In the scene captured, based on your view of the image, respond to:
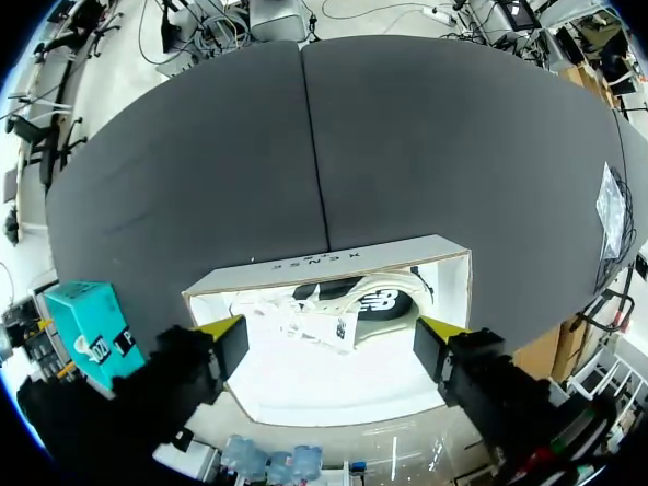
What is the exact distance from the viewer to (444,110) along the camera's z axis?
0.952 feet

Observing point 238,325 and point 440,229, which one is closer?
point 238,325

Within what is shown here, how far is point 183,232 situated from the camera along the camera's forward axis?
1.176ft

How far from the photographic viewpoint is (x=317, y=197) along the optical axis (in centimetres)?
33.4

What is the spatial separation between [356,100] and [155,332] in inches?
25.20

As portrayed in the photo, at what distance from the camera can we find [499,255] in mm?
333

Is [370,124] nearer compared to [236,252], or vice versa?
[370,124]

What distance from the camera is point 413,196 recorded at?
0.324m

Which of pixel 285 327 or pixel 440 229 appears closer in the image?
pixel 285 327

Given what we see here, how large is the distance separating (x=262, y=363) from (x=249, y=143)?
0.390 m

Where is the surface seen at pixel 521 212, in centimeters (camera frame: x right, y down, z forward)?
(37.1, -5.5, 31.3)

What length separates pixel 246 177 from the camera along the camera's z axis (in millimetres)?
333

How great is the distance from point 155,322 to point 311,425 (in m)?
0.406

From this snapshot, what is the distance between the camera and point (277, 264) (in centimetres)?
33.0

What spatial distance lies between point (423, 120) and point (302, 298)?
1.033 feet

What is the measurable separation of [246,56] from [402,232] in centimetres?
40.3

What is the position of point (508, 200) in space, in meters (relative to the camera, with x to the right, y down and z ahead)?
(0.331, -0.074, 0.312)

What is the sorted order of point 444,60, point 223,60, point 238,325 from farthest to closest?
point 223,60 → point 444,60 → point 238,325

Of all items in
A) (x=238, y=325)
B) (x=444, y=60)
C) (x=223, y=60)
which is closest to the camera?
(x=238, y=325)

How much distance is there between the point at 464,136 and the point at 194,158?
454 mm

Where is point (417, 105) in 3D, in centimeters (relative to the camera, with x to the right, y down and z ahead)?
(14.6, -21.4, 29.3)

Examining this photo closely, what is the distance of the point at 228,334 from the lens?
3.40 inches

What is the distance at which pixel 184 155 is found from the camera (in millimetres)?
330
